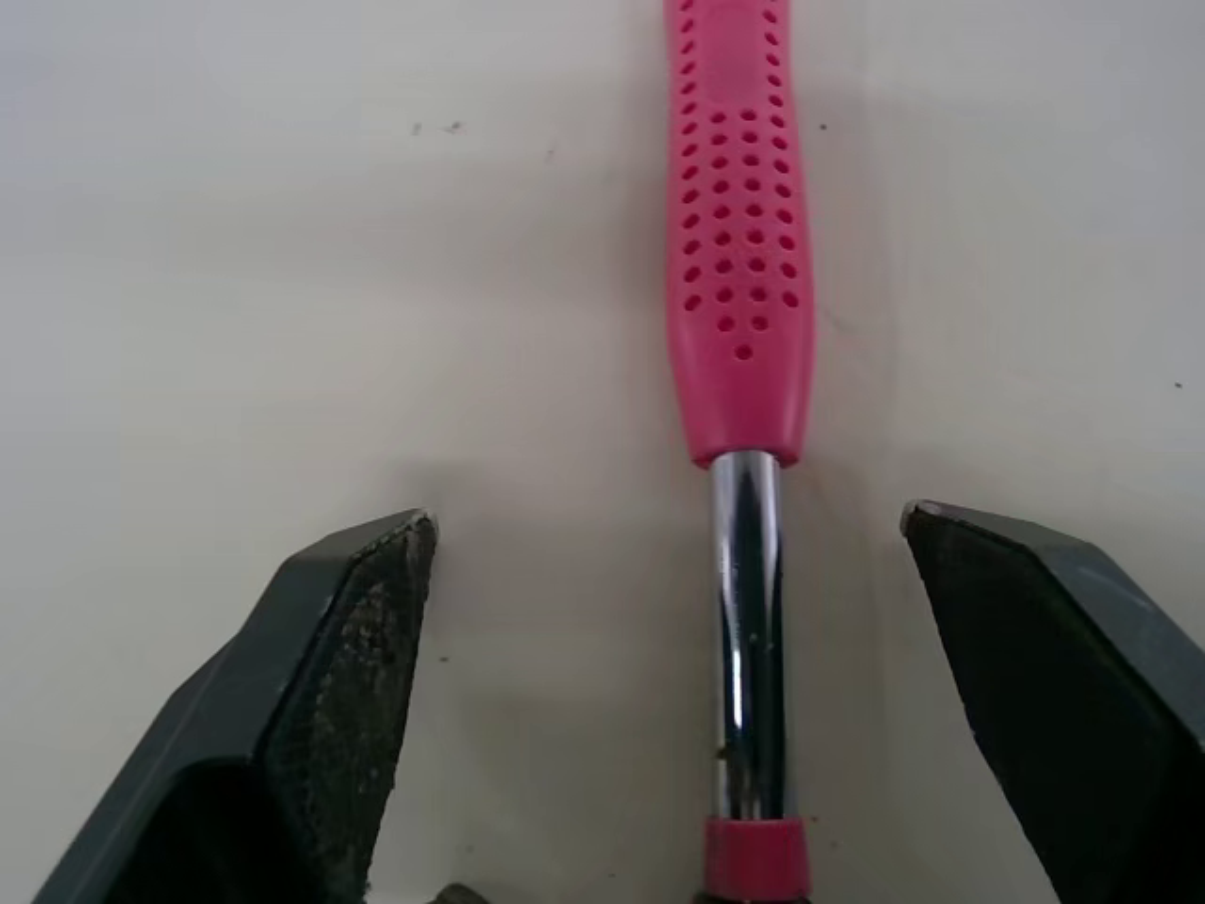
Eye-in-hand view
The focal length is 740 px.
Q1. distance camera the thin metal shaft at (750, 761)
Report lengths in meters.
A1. 0.09 meters

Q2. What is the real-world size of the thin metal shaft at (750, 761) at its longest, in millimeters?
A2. 45 millimeters

